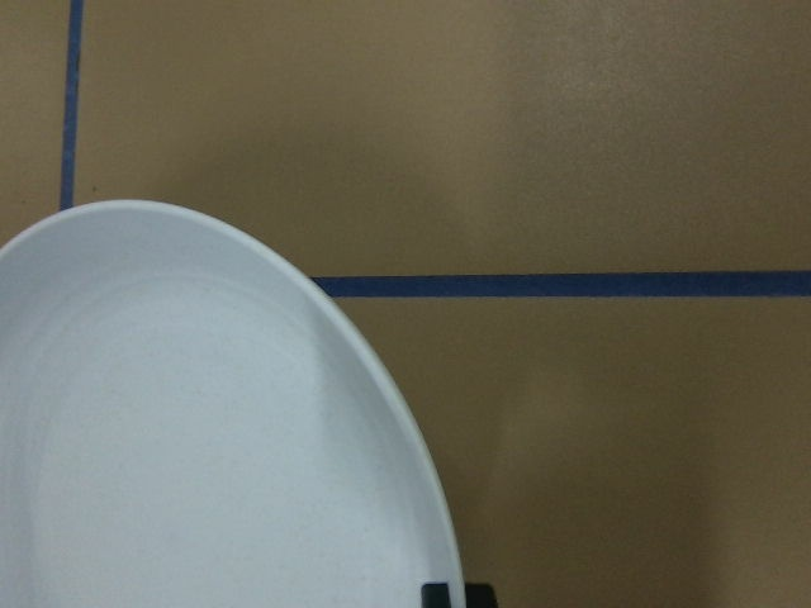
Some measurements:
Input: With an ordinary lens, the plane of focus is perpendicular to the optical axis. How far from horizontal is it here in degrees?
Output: Approx. 17°
